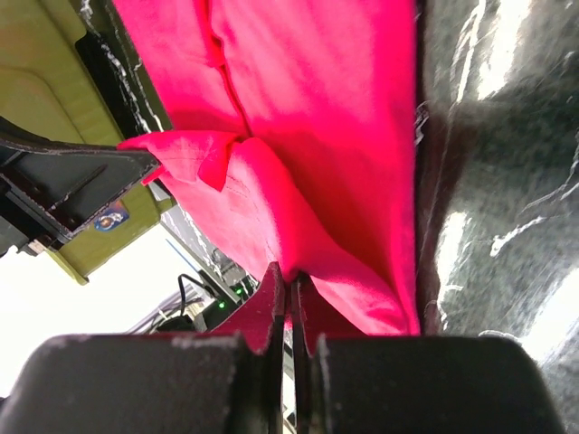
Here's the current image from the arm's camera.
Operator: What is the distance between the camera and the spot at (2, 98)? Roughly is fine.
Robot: About 13 inches.
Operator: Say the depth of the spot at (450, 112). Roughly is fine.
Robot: Depth: 5 inches.
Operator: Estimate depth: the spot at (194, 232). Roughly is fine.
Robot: 22 inches or so.
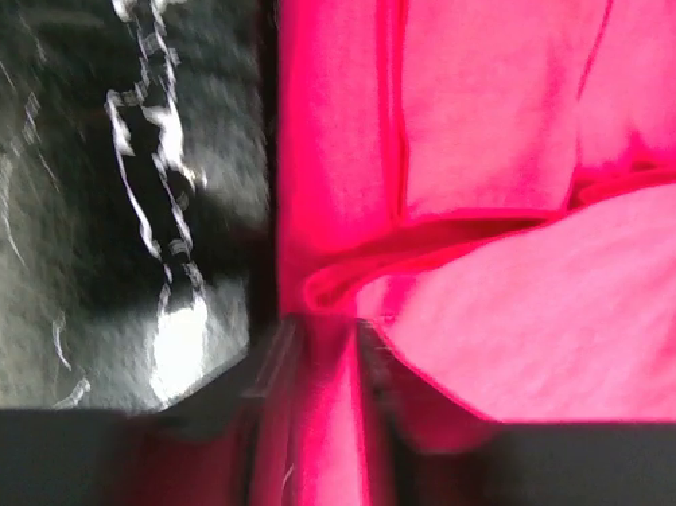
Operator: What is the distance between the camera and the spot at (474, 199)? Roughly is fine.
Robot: About 7 inches.
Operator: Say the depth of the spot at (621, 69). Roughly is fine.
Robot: Depth: 8 inches.
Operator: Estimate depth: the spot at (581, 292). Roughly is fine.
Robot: 9 inches or so.
